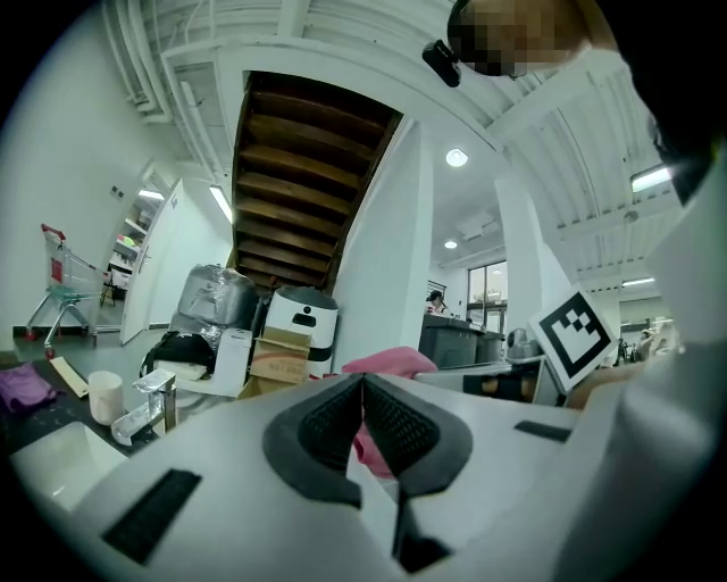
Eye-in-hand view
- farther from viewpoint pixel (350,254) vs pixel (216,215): Pixel (216,215)
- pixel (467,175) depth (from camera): 376 cm
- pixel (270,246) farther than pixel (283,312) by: 84 cm
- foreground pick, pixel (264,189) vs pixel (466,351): Pixel (466,351)
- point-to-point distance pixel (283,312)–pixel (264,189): 121 cm
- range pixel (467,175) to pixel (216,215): 617 cm
